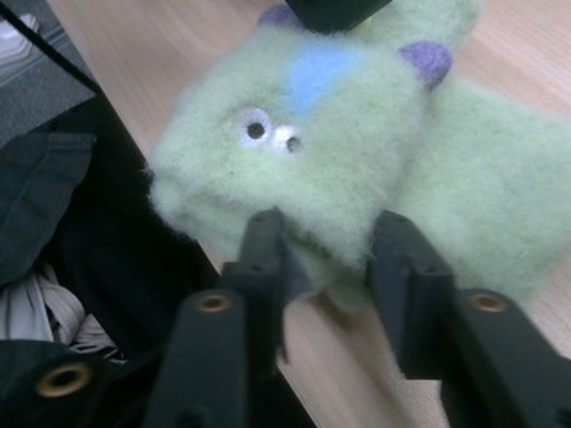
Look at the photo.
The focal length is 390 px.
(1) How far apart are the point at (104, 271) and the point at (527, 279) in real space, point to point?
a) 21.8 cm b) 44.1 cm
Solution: a) 21.8 cm
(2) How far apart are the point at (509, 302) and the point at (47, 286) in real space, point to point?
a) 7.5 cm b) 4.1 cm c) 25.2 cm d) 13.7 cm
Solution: c) 25.2 cm
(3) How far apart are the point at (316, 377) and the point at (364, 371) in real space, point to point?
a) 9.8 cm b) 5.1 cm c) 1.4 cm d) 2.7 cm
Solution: c) 1.4 cm
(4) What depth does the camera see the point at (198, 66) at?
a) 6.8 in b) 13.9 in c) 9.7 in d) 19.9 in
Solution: a) 6.8 in
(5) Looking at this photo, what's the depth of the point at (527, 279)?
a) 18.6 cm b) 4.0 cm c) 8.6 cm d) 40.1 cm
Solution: c) 8.6 cm
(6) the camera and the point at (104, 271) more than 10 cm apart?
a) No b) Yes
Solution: b) Yes
